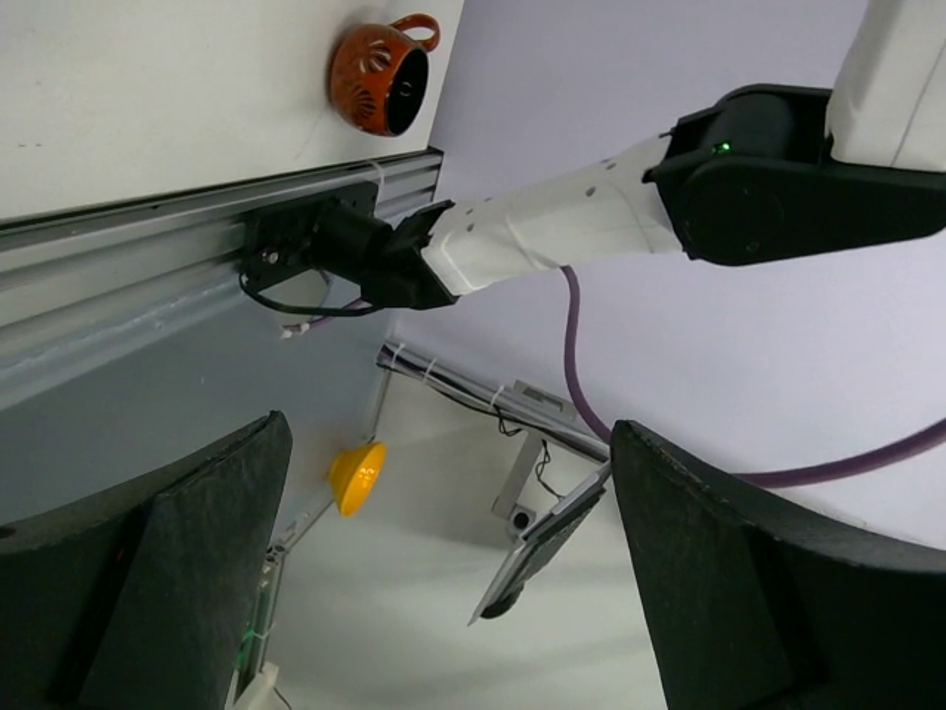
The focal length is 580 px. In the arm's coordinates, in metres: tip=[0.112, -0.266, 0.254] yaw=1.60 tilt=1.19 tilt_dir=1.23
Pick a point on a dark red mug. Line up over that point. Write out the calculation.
Dark red mug: pixel (382, 59)
Where the gripper would land: left of the picture
Gap right in the picture ≈ 0.270 m
Gap up in the picture ≈ -0.183 m
Picture right, in the arm's axes = (cos(yaw), sin(yaw)) = (cos(1.60), sin(1.60)) = (-0.029, 1.000)
Picture up, in the arm's axes = (-sin(yaw), cos(yaw)) = (-1.000, -0.029)
Move = gap right × picture right + gap up × picture up = 0.270 × (-0.029, 1.000) + (-0.183) × (-1.000, -0.029) = (0.175, 0.275) m
New position = tip + move = (0.112, -0.266) + (0.175, 0.275) = (0.287, 0.009) m
Distance to move = √(0.175² + 0.275²) = 0.326 m
Lined up to begin with (within 0.02 m)? 0.326 ≥ 0.02, so no
